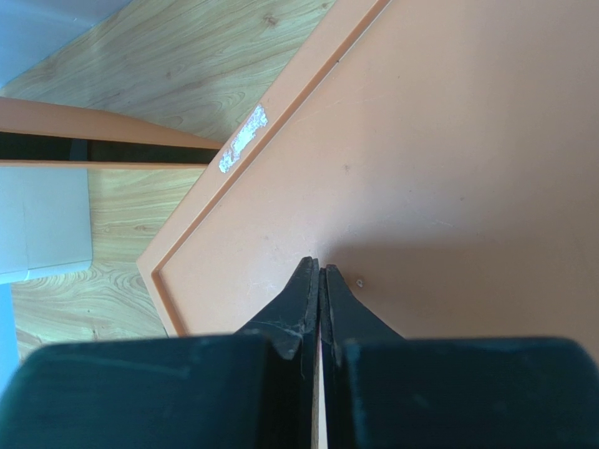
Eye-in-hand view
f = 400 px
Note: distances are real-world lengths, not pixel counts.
The straight-line distance between point 329,108 and point 546,266 is 9 centimeters.
The straight-line distance between point 218,80 and point 485,80 is 32 centimeters.
The straight-line distance between point 219,393 and point 352,245 is 12 centimeters.
Measured from the camera, the farther of point 546,266 and point 329,108 is point 329,108.
The additional distance from the camera to point 352,245, beyond point 219,393, is 12 centimeters.
Point 485,80 sits 11 centimeters from the camera.
From the camera's viewpoint, the closer of point 451,280 and point 218,80 is point 451,280.
